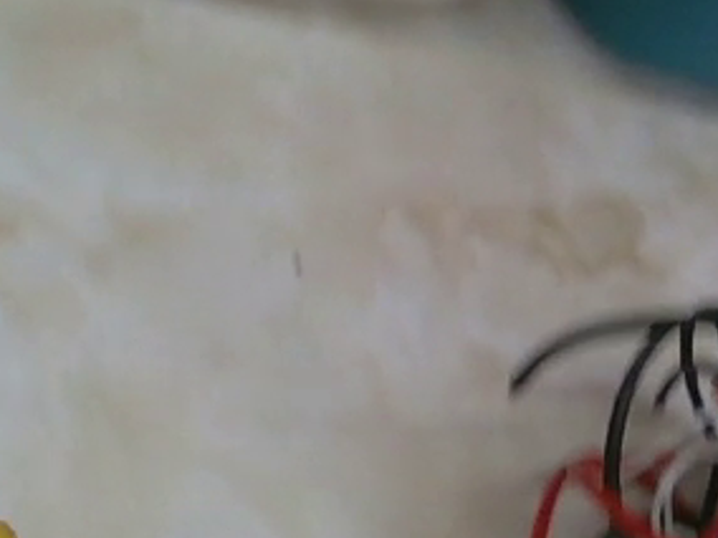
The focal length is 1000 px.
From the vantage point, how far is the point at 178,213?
0.220 meters

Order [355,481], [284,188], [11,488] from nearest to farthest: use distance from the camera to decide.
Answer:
[11,488]
[355,481]
[284,188]

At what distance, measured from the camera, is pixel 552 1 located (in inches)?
11.72

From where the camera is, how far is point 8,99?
0.217m

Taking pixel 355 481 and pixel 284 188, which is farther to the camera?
pixel 284 188

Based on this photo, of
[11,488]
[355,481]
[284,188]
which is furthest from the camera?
[284,188]

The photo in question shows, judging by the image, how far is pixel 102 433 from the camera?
0.642 feet

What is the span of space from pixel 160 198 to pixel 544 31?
13.3cm

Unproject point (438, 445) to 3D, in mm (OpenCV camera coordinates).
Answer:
(18, 39, 221)

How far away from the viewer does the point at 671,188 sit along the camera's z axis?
0.935 ft

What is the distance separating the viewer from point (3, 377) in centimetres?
19.3

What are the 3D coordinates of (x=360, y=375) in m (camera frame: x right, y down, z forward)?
(0.001, 0.023, 0.221)

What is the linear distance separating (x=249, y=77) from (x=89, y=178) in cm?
4.8

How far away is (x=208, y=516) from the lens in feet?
0.644

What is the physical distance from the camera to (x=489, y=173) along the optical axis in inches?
10.22

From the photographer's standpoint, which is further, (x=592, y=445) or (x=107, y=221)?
(x=592, y=445)

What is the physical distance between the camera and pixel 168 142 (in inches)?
8.92

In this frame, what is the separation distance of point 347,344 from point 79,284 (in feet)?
0.185

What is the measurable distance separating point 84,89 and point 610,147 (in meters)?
0.144

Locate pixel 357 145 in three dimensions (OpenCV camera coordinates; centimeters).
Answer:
(0.0, -3.1, 24.6)

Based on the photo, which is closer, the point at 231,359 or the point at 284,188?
the point at 231,359

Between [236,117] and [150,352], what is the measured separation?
2.41 inches
